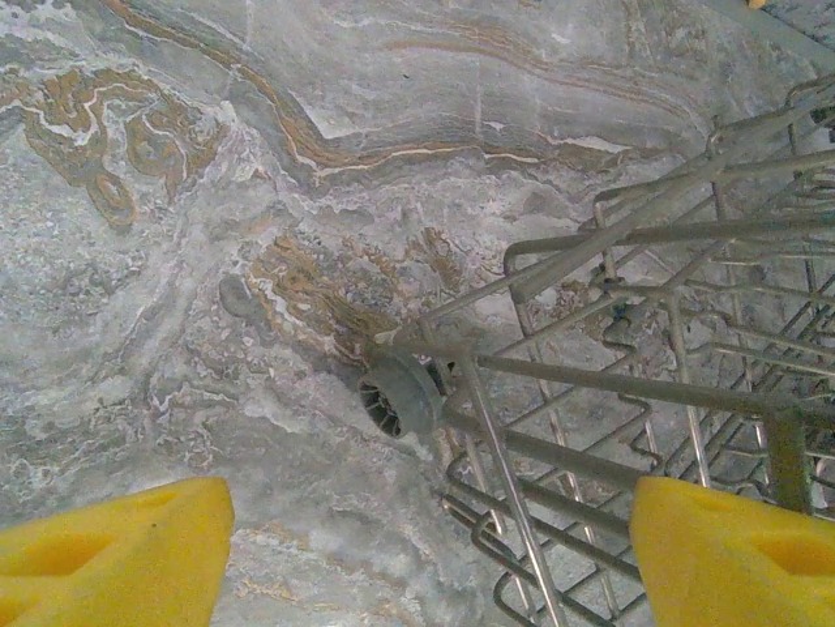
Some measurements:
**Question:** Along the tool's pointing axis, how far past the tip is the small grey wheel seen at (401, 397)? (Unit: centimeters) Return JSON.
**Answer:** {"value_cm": 7.7}

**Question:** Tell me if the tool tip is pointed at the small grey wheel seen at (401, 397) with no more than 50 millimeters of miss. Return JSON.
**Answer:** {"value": true}

